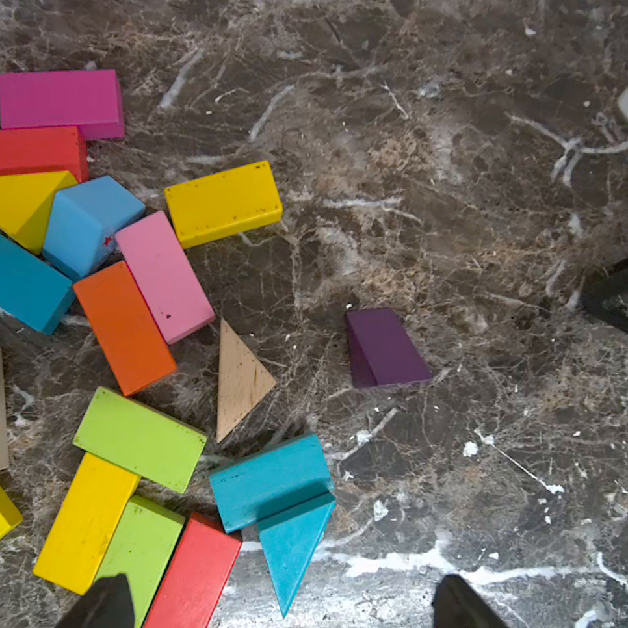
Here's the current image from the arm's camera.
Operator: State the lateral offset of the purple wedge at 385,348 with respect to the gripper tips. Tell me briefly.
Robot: Roughly 56 mm right for the purple wedge at 385,348.
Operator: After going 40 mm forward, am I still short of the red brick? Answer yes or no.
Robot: Yes.
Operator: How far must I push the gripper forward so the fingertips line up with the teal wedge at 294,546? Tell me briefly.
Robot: Approx. 85 mm.
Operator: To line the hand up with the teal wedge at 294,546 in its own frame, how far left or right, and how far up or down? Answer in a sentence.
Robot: The alignment correction needed for the teal wedge at 294,546 in the gripper's frame is 8 mm right and 84 mm down.
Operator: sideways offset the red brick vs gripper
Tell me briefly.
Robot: 42 mm left, more or less.
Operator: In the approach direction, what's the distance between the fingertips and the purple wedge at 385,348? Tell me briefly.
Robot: Looks like 142 mm.
